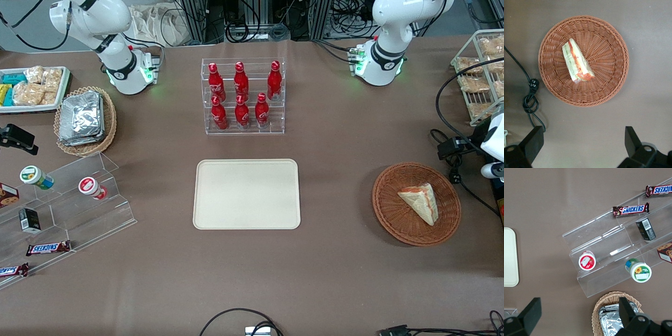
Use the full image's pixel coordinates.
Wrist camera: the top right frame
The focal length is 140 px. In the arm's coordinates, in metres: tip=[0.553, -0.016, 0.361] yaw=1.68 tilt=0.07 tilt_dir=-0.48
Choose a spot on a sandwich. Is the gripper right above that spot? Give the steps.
Sandwich: pixel (577, 61)
Going straight down, the gripper lands at: (595, 77)
Offset right in the image ≈ -0.047 m
Offset up in the image ≈ 0.063 m
Image right, in the arm's axes = (cos(yaw), sin(yaw)) = (cos(1.68), sin(1.68)) = (-0.109, 0.994)
Image up, in the arm's axes = (-sin(yaw), cos(yaw)) = (-0.994, -0.109)
Move = offset right × image right + offset up × image up = -0.047 × (-0.109, 0.994) + 0.063 × (-0.994, -0.109) = (-0.057, -0.054) m
New position = tip + move = (0.553, -0.016) + (-0.057, -0.054) = (0.496, -0.070) m
Distance to move = √((-0.057)² + (-0.054)²) = 0.079 m
Lined up (within 0.02 m)? 0.079 ≥ 0.02, so no
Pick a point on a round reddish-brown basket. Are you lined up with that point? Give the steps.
Round reddish-brown basket: pixel (551, 43)
Going straight down, the gripper lands at: (595, 77)
Offset right in the image ≈ -0.141 m
Offset up in the image ≈ 0.119 m
Image right, in the arm's axes = (cos(yaw), sin(yaw)) = (cos(1.68), sin(1.68)) = (-0.109, 0.994)
Image up, in the arm's axes = (-sin(yaw), cos(yaw)) = (-0.994, -0.109)
Move = offset right × image right + offset up × image up = -0.141 × (-0.109, 0.994) + 0.119 × (-0.994, -0.109) = (-0.103, -0.153) m
New position = tip + move = (0.553, -0.016) + (-0.103, -0.153) = (0.450, -0.169) m
Distance to move = √((-0.103)² + (-0.153)²) = 0.184 m
Lined up (within 0.02 m)? 0.184 ≥ 0.02, so no
